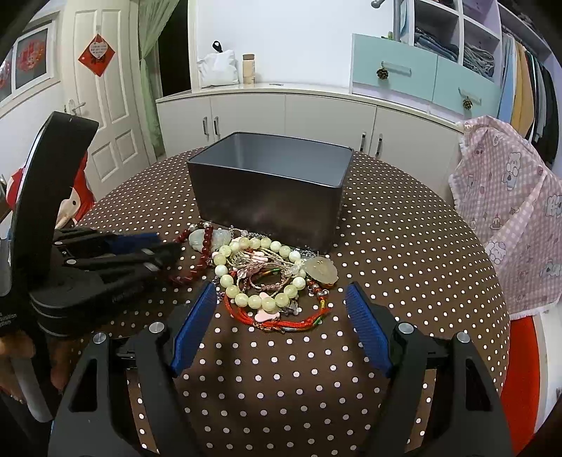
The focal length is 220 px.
Of the round table located at [404, 253] and the surface at [371, 297], nearest the camera position is the surface at [371, 297].
Looking through the camera, the dark grey box located at [270, 190] is about 162 millimetres away.
Relative to the camera, the surface at [133, 378] sits at a depth of 96 millimetres.
Measured from the camera, the surface at [304, 90] is 725 millimetres away.
